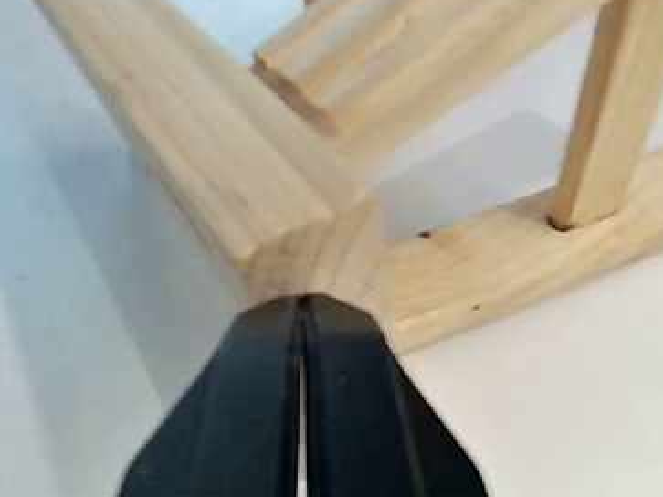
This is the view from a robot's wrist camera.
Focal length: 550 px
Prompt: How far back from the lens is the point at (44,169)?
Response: The camera is 0.307 meters from the point at (44,169).

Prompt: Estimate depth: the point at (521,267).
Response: It's about 0.224 meters away.

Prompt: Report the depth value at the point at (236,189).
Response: It's 0.104 meters away.

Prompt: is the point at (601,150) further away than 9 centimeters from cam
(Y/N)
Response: Y

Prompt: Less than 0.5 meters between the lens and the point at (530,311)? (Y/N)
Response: Y

